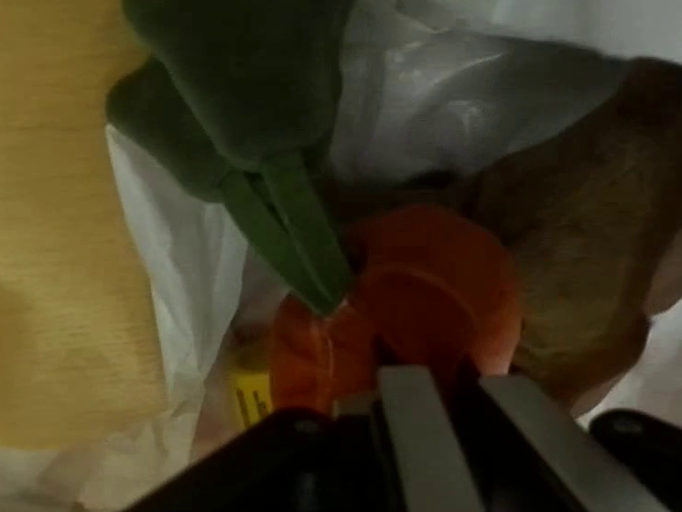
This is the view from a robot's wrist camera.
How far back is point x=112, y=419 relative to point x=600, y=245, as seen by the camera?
roughly 9.3 centimeters

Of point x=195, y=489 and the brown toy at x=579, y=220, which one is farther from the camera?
the brown toy at x=579, y=220

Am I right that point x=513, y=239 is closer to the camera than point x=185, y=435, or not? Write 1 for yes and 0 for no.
1

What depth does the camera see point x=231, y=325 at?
roughly 29.9 centimeters

